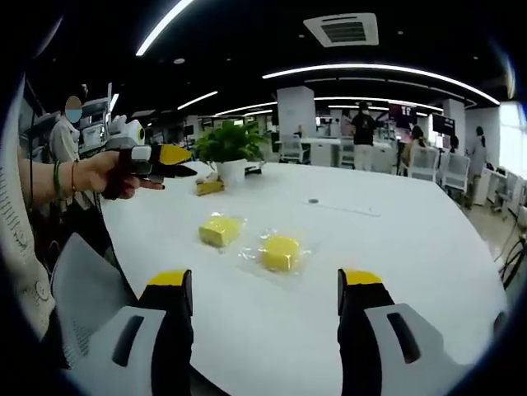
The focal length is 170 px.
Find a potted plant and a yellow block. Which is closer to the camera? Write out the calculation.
Potted plant: at (231, 144), depth ≈ 79.2 cm
Yellow block: at (281, 251), depth ≈ 32.9 cm
Comparison: 32.9 < 79.2
Closer: yellow block
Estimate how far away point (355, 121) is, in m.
2.399
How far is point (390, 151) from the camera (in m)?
2.418
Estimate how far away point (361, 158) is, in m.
2.506
